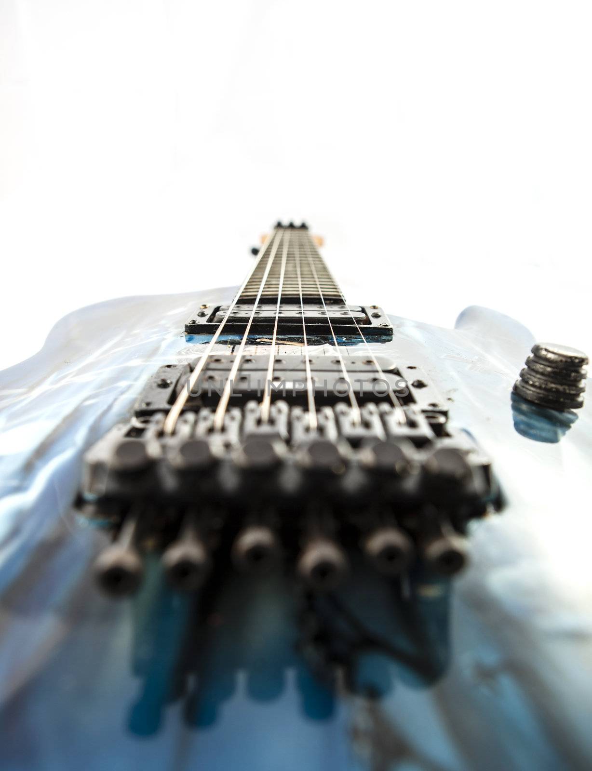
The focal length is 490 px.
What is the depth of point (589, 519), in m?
0.122
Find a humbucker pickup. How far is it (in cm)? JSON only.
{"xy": [293, 320], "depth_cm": 20.7}
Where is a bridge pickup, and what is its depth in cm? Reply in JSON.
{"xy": [295, 384], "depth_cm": 14.3}
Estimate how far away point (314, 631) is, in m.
0.097
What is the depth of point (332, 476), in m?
0.094
